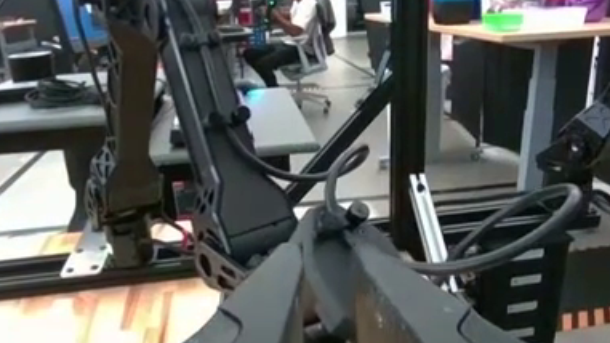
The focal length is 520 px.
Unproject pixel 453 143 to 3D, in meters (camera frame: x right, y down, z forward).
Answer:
(1.069, -0.201, 3.797)

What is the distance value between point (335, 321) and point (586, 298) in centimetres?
212.0

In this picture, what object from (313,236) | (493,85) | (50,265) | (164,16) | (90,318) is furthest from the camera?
(493,85)

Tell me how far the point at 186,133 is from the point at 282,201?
86 millimetres

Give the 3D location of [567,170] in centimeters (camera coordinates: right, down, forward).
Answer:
(35.2, -0.1, 71.0)

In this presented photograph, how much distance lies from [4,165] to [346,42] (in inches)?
128.04

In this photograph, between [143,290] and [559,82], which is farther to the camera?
[559,82]

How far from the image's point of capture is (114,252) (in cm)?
63.5

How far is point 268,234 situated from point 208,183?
5.5 centimetres

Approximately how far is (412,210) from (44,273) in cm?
47.2

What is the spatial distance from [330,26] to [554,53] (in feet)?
9.427

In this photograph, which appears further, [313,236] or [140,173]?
[140,173]

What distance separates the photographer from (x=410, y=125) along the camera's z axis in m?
0.639

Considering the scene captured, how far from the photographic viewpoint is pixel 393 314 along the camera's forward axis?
0.078 m

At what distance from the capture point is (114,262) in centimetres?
64.3

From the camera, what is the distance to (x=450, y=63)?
3804 mm

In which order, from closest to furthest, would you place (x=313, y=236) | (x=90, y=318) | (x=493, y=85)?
(x=313, y=236) < (x=90, y=318) < (x=493, y=85)

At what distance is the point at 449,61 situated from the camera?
3797 millimetres

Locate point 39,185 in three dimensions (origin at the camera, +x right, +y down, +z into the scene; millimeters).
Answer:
(-1832, 94, 3479)

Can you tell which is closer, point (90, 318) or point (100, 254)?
point (90, 318)

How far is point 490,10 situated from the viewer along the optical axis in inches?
90.18

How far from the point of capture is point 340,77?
4.949 m

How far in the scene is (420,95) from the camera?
62.9 cm
